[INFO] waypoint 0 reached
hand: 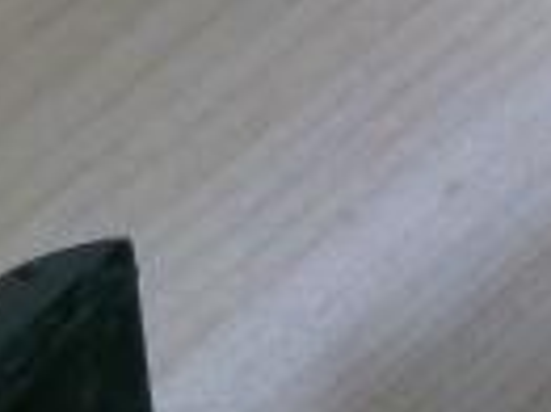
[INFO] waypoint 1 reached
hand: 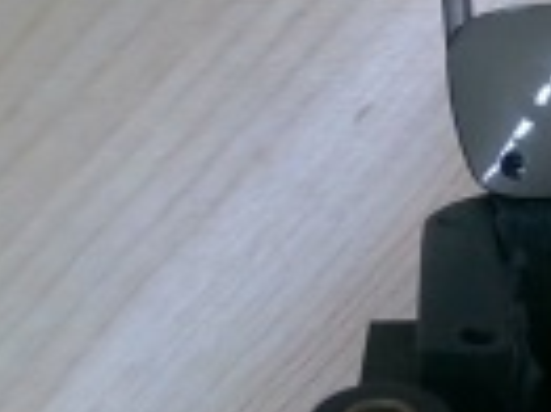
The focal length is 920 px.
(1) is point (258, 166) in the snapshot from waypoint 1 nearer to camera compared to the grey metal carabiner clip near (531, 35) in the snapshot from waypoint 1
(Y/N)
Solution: N
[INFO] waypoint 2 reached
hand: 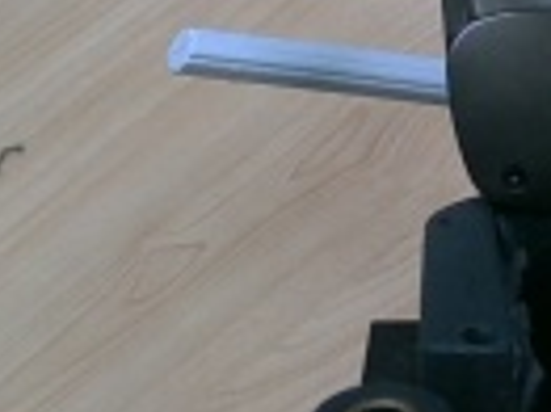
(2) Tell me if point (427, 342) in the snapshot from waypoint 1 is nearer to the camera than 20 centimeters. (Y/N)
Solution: Y
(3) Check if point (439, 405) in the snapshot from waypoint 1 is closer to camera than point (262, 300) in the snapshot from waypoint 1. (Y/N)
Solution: Y
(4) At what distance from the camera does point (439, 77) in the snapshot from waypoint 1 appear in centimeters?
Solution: About 15 centimeters
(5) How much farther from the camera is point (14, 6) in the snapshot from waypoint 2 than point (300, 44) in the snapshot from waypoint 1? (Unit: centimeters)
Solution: 26 centimeters
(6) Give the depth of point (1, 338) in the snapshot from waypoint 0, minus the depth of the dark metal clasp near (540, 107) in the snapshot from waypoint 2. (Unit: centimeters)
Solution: -2 centimeters
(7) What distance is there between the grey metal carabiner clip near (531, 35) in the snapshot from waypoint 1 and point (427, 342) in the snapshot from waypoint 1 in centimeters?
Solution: About 3 centimeters
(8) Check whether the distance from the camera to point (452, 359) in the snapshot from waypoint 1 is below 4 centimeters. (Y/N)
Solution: N
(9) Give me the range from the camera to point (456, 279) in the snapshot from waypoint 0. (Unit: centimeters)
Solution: About 15 centimeters
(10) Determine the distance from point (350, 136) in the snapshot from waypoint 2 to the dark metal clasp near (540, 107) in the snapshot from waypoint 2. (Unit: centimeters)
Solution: About 22 centimeters
